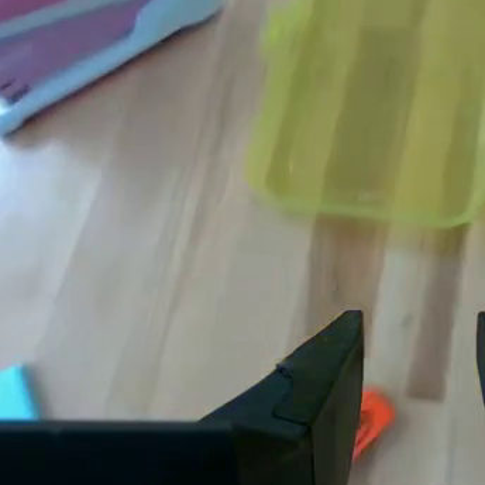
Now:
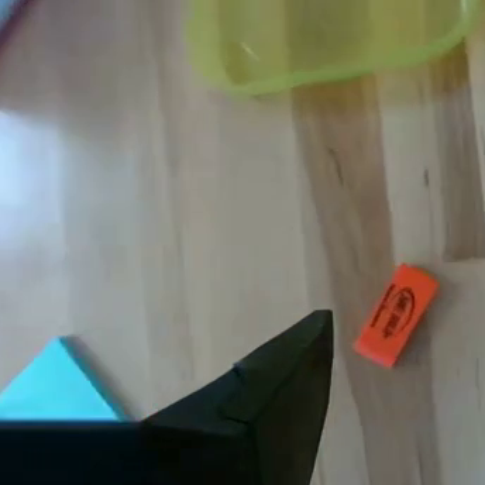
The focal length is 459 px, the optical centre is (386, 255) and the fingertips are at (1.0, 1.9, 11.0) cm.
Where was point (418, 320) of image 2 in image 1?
[370, 441]
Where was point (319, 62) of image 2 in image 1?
[347, 200]
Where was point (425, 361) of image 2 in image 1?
[366, 482]
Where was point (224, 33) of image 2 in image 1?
[277, 150]
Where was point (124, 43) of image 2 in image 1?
[190, 127]
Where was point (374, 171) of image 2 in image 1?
[365, 302]
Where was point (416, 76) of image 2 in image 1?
[420, 237]
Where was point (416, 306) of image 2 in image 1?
[371, 429]
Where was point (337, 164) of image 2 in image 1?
[336, 288]
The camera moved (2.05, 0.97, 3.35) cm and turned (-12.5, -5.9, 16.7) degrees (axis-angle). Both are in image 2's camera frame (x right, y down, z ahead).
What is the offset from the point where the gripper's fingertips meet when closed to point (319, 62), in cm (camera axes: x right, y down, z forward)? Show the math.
Same point in image 1: (347, 200)
Lens distortion: small
Without the rotation = (347, 200) rotated by (12.5, 5.9, -16.7) degrees = (363, 103)
Shift in x = 363 − 319 = 44 px
Pixels from centre = 363 − 386 = -23 px
Depth = (focal length × move right − pixels from centre × move ahead) ÷ shift = (459 × 2.05 − (-23) × 3.35) ÷ 44 = (940.95 − (-77.05)) ÷ 44 = 1018 ÷ 44 = 23.1 cm
Right of the camera = (x − centre x) × depth ÷ focal length = (319 − 386) × 23.1 ÷ 459 = -3.4 cm
Down from the camera = (y − centre y) × depth ÷ focal length = (62 − 255) × 23.1 ÷ 459 = -9.7 cm
Offset = (right, down, depth) − fingertips = (-3.4, -9.7, 23.1) − (1.0, 1.9, 11.0) = (-4.4, -11.6, 12.1) cm
Between the fingers? no
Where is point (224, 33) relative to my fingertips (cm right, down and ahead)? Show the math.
Same point in image 1: (277, 150)
Lens distortion: small
Without the rotation = (277, 150) rotated by (12.5, 5.9, -16.7) degrees = (278, 74)
Shift in x = 278 − 224 = 54 px
Pixels from centre = 278 − 386 = -108 px
Depth = (focal length × move right − pixels from centre × move ahead) ÷ shift = (459 × 2.05 − (-108) × 3.35) ÷ 54 = (940.95 − (-361.8)) ÷ 54 = 1302.75 ÷ 54 = 24.1 cm
Right of the camera ≈ -8.6 cm
Down from the camera ≈ -11.8 cm
Offset = (right, down, depth) − fingertips = (-8.6, -11.8, 24.1) − (1.0, 1.9, 11.0) = (-9.6, -13.7, 13.1) cm
Between the fingers? no
